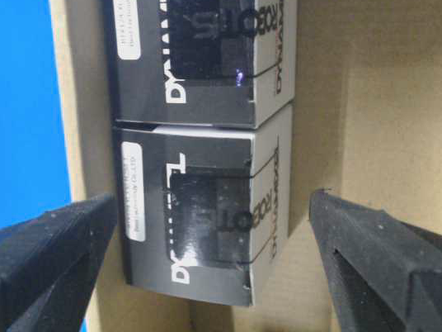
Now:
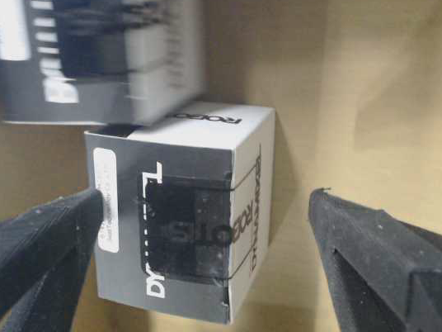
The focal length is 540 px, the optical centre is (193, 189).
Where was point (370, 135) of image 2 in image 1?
out of view
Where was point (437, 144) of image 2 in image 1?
out of view
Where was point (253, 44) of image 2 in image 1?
[358, 51]
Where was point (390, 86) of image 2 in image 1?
out of view
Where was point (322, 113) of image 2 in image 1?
[425, 123]
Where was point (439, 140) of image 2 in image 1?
out of view
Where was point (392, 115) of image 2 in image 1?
out of view
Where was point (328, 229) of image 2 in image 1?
on the gripper
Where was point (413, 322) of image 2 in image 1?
on the gripper
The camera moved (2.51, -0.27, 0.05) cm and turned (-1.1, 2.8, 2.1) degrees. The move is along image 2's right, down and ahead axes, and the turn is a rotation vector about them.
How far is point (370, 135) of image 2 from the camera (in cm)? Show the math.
Match in image 1: out of view, so can't triangulate
Estimated depth ≈ 18.7 cm
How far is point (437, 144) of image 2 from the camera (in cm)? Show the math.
Match in image 1: out of view, so can't triangulate
Estimated depth ≈ 18.1 cm
